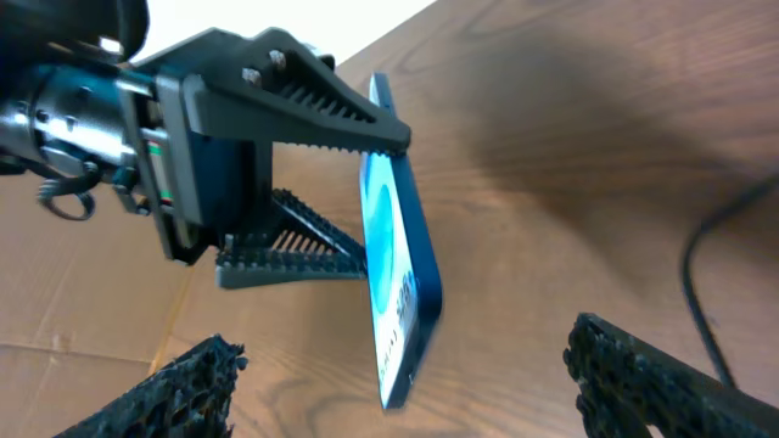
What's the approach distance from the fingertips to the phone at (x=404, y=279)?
26 mm.

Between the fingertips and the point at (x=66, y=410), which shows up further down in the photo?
The point at (x=66, y=410).

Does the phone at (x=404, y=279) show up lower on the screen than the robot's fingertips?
No.

